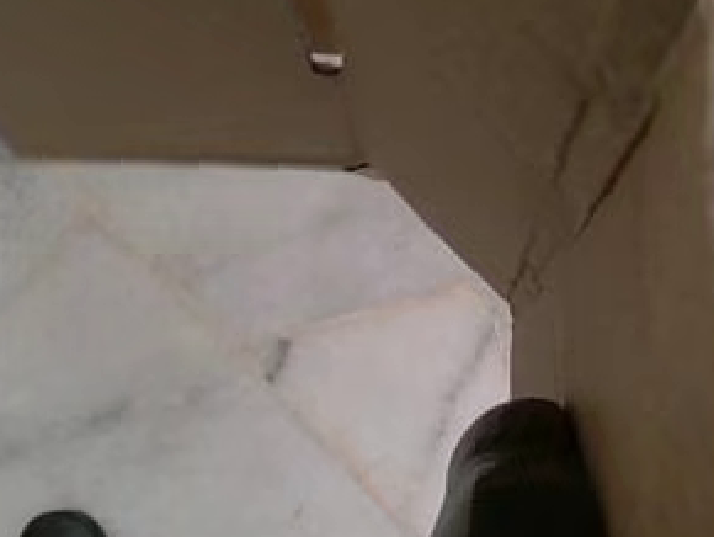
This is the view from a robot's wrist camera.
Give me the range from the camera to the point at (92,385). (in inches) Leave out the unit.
28.6
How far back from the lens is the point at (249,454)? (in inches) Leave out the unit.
27.3
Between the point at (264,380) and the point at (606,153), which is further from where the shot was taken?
point at (264,380)
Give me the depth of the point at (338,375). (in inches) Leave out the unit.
27.4
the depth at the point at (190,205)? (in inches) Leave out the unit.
29.3
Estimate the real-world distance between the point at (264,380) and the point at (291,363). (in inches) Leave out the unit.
0.9
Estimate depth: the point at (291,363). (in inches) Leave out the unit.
27.7
